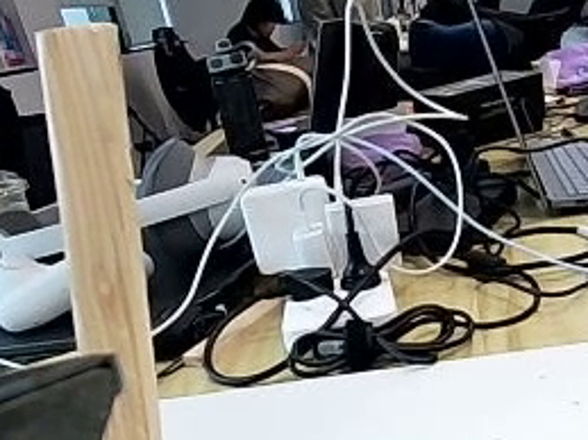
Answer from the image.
In this photo, of the surface at 468,309 and the surface at 273,241, the one closer to the camera is the surface at 468,309.
The depth at the surface at 328,295 is 56 centimetres.
The depth of the surface at 368,234 is 57 centimetres.
Seen from the camera, the surface at 550,427 lies at a depth of 35 centimetres.
The surface at 364,364 appears at a camera distance of 48 centimetres.
The surface at 257,343 lies at a distance from the surface at 364,364 of about 11 centimetres.
The surface at 550,427 lies at a distance from the surface at 273,241 of about 33 centimetres.
